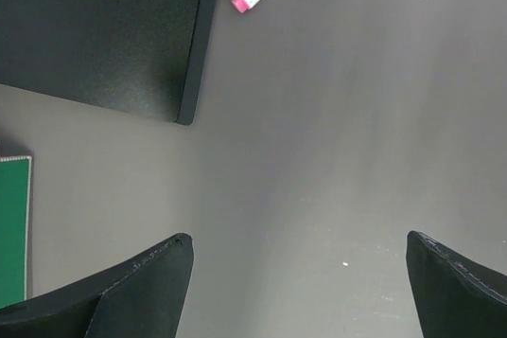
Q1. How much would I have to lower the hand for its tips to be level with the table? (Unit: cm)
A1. 13.2 cm

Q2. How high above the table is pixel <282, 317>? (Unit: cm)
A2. 0.0 cm

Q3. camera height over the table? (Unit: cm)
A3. 26.9 cm

